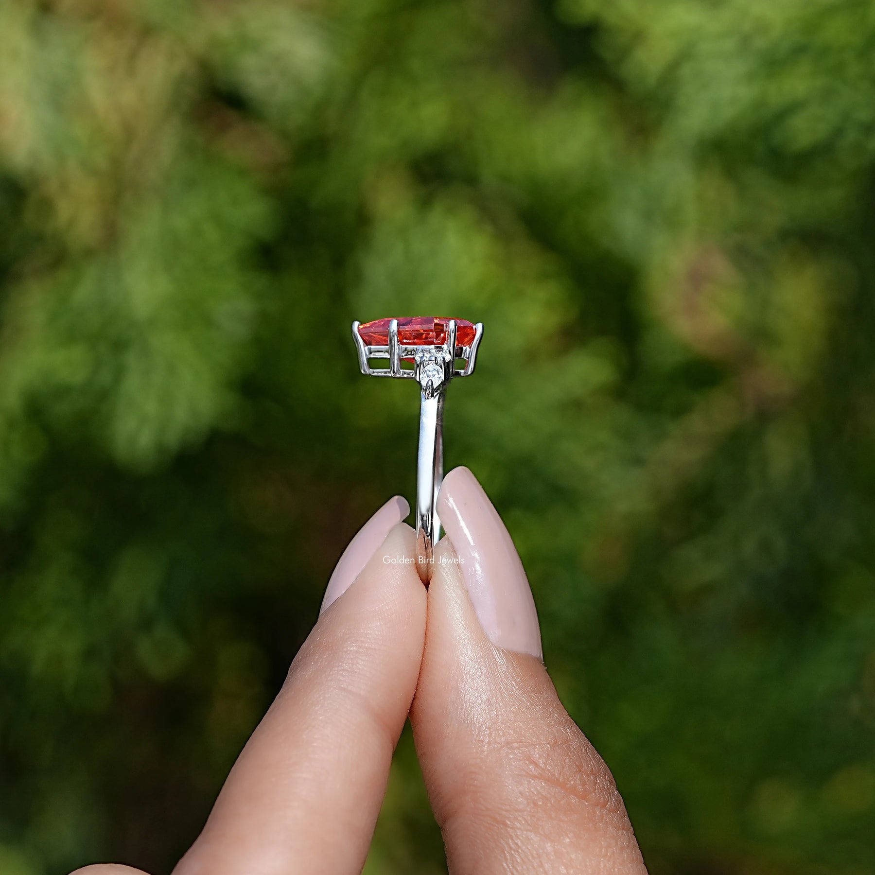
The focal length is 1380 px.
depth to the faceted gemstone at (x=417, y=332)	12.9 cm.
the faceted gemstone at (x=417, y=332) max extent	1.1 cm.
